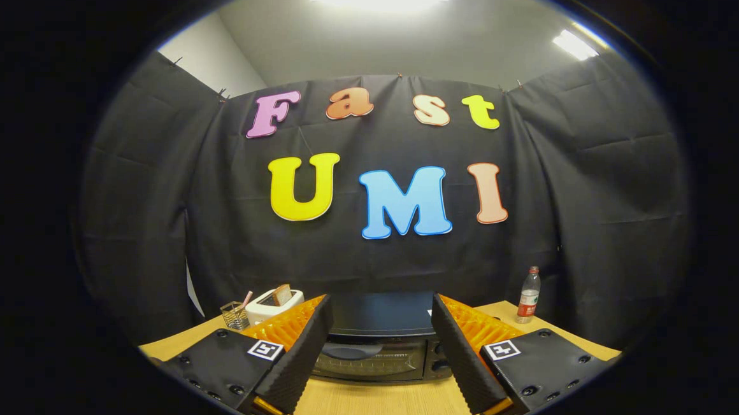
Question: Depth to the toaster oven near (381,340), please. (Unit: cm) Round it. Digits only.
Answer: 27

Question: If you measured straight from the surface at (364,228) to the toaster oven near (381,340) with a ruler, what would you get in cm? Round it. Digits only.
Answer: 49

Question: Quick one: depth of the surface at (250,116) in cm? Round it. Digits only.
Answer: 83

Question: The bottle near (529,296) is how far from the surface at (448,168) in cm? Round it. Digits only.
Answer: 61

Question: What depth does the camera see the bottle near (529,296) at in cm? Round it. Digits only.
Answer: 41

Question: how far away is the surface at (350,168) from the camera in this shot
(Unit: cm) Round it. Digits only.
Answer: 77

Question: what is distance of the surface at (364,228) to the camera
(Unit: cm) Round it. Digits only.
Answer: 73

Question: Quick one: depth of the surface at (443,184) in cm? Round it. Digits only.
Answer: 75

